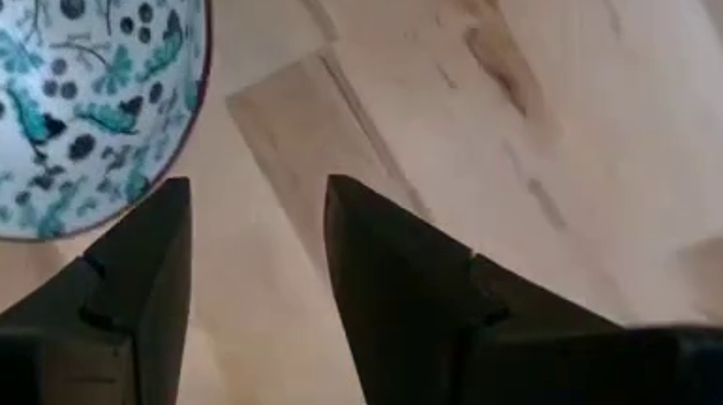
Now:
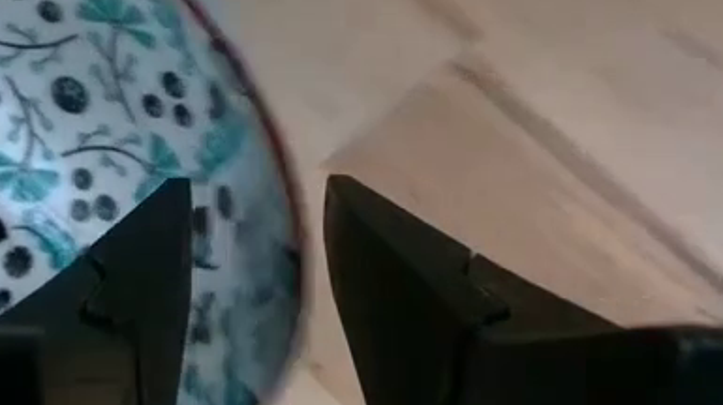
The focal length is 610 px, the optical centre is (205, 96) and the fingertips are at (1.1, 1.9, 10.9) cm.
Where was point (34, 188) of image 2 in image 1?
[22, 65]
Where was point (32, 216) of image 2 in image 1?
[14, 83]
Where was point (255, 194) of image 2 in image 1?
[177, 93]
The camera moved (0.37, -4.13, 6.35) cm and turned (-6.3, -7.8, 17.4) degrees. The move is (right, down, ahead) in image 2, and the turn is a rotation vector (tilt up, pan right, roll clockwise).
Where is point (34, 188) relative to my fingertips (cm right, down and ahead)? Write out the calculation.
Same point in image 1: (22, 65)
Lens distortion: small
Without the rotation = (22, 65) rotated by (6.3, 7.8, -17.4) degrees = (97, 43)
Shift in y = 43 - 188 = -145 px
Pixels from centre = 43 - 96 = -53 px
Depth = (focal length × move down - pixels from centre × move ahead) / shift = (610 × (-4.13) - (-53) × 6.35) / (-145) = (-2519.3 - (-336.55)) / (-145) = -2182.75 / (-145) = 15.1 cm
Right of the camera = (x - centre x) × depth / focal length = (34 - 205) × 15.1 / 610 = -4.2 cm
Down from the camera = (y - centre y) × depth / focal length = (188 - 96) × 15.1 / 610 = 2.3 cm
From the fingertips = (right, down, depth) - fingertips = (-4.2, 2.3, 15.1) - (1.1, 1.9, 10.9) = (-5.3, 0.4, 4.2) cm
Between the fingers? no
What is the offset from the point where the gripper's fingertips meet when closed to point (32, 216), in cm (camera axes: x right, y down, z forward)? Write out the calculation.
Same point in image 1: (14, 83)
Lens distortion: small
Without the rotation = (14, 83) rotated by (6.3, 7.8, -17.4) degrees = (95, 62)
Shift in y = 62 - 216 = -154 px
Pixels from centre = 62 - 96 = -34 px
Depth = (focal length × move down - pixels from centre × move ahead) / shift = (610 × (-4.13) - (-34) × 6.35) / (-154) = (-2519.3 - (-215.9)) / (-154) = -2303.4 / (-154) = 15.0 cm
Right of the camera = (x - centre x) × depth / focal length = (32 - 205) × 15.0 / 610 = -4.3 cm
Down from the camera = (y - centre y) × depth / focal length = (216 - 96) × 15.0 / 610 = 3.0 cm
From the fingertips = (right, down, depth) - fingertips = (-4.3, 3.0, 15.0) - (1.1, 1.9, 10.9) = (-5.4, 1.1, 4.1) cm
Between the fingers? no
